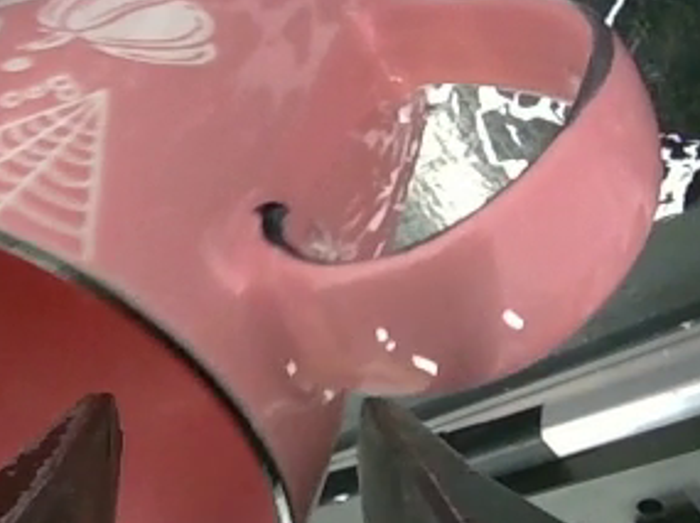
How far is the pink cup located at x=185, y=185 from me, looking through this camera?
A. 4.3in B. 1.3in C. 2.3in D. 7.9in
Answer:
A
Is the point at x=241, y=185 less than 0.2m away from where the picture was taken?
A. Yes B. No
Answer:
A
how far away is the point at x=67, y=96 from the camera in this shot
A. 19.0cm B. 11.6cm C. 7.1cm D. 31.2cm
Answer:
B
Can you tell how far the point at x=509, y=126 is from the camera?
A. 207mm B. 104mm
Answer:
A
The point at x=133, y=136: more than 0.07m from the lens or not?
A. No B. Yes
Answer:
B
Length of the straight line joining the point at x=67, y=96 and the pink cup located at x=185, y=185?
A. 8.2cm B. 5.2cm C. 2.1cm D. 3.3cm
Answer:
C
